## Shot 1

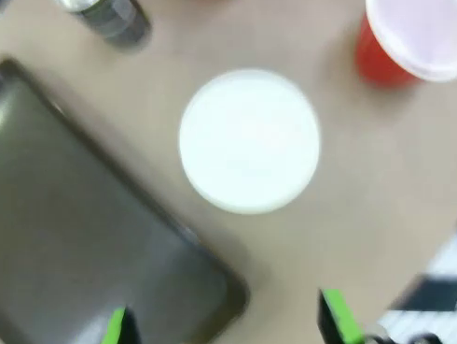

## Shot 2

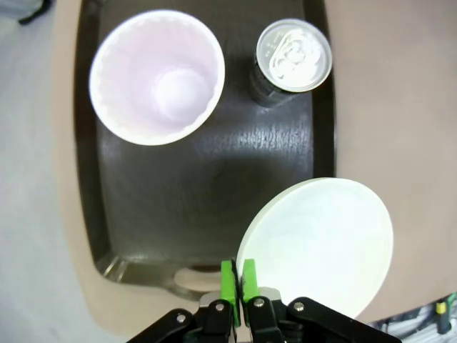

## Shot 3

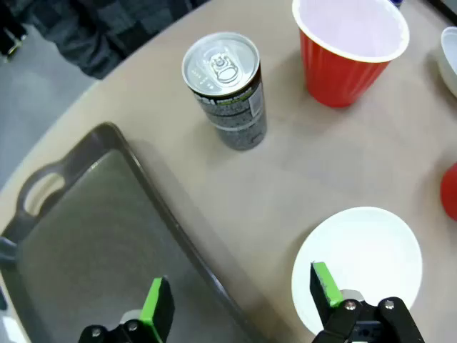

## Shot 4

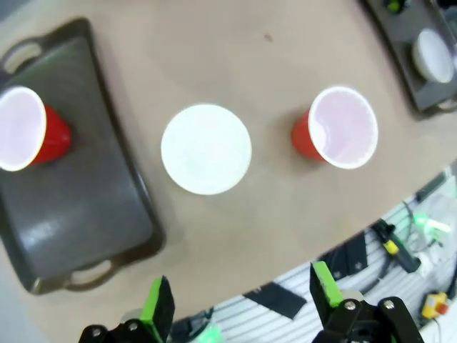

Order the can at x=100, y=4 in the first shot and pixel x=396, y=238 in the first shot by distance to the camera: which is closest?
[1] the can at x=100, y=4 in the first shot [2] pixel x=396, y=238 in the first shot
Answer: 1
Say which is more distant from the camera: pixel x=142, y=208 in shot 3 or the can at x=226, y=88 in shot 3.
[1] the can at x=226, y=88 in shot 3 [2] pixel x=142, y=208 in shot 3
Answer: 2
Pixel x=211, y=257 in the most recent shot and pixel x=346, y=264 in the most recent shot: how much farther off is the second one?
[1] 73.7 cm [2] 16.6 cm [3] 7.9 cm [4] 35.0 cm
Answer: 2
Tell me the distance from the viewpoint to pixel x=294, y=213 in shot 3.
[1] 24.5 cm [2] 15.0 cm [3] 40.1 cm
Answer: 1
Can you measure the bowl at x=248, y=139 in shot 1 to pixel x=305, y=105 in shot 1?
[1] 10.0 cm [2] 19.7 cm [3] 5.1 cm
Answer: 3
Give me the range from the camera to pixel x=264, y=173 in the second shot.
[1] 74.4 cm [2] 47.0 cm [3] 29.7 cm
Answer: 3
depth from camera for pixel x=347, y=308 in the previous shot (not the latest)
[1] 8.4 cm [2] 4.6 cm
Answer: 1
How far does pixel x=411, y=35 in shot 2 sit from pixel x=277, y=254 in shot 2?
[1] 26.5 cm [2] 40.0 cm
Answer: 2
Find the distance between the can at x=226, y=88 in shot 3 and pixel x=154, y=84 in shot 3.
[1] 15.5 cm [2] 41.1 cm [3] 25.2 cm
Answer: 1
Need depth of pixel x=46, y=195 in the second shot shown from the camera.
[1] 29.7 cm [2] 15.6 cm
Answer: 1
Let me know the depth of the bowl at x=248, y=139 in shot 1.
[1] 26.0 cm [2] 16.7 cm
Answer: 1
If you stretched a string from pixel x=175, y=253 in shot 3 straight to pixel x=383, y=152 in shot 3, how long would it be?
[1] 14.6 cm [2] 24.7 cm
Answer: 2
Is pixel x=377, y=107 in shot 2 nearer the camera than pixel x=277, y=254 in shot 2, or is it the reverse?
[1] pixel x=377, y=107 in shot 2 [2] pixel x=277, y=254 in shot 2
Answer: 2
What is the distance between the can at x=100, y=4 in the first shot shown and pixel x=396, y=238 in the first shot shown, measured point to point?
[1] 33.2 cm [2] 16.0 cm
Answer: 1
